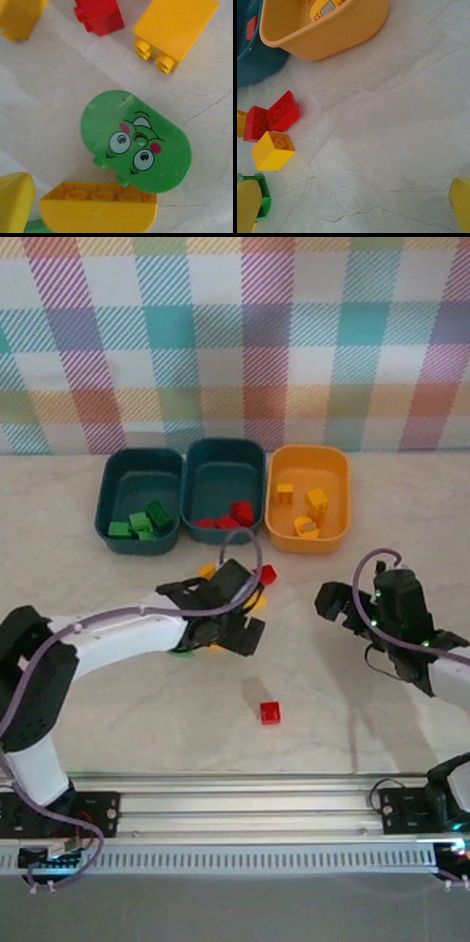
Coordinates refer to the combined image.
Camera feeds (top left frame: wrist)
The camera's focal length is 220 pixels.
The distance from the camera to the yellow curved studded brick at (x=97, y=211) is 11.2 centimetres.
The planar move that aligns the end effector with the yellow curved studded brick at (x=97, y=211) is 2.0 centimetres left and 2.8 centimetres down.
